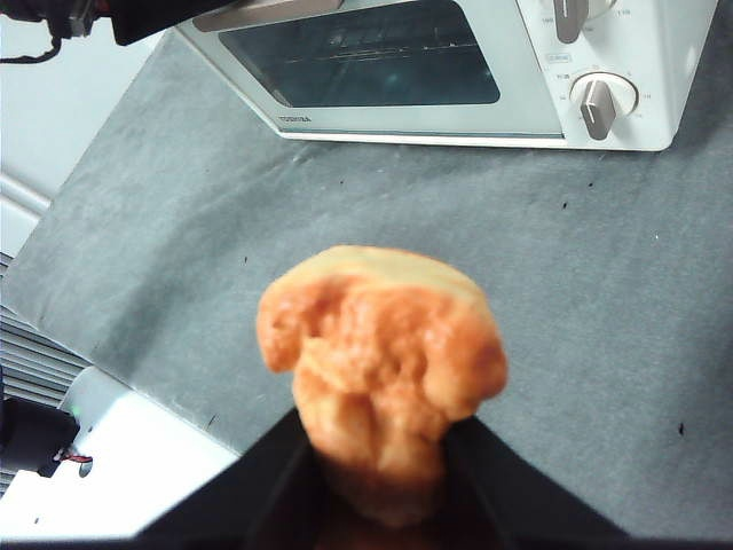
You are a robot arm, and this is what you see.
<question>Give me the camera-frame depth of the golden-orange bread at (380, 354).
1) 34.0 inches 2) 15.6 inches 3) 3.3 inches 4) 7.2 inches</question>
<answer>3</answer>
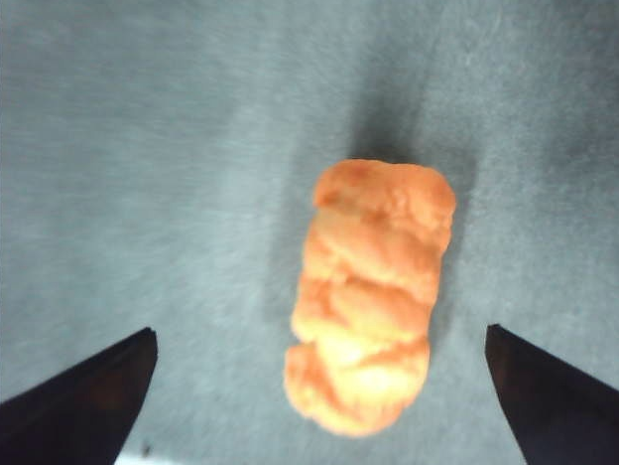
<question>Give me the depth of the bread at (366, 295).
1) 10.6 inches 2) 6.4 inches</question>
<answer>2</answer>
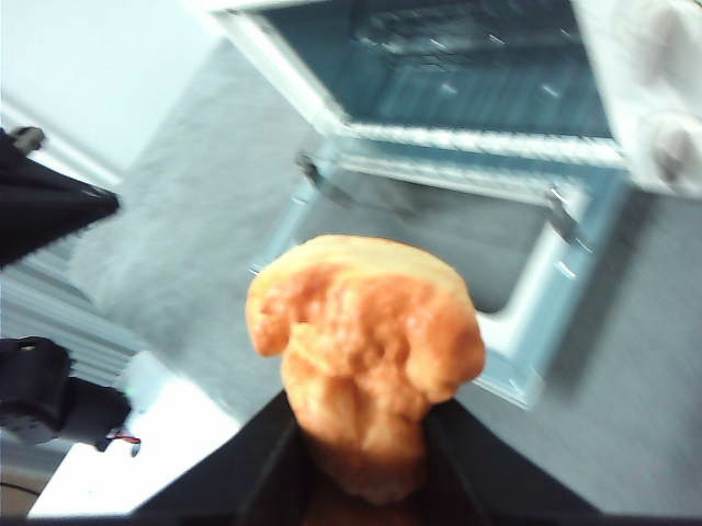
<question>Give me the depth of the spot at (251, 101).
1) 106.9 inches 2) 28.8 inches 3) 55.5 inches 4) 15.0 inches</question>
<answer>2</answer>
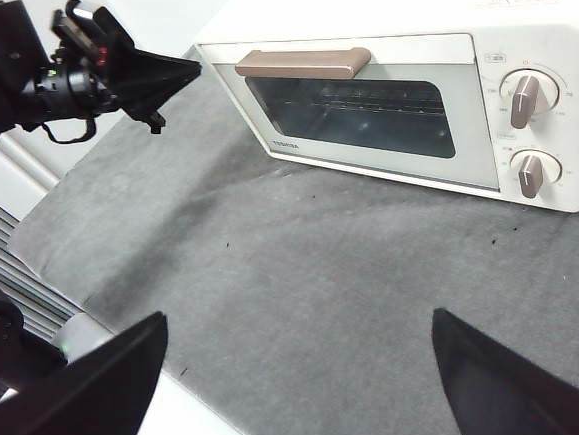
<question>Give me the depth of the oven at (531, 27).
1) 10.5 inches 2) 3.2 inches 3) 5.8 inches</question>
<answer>1</answer>
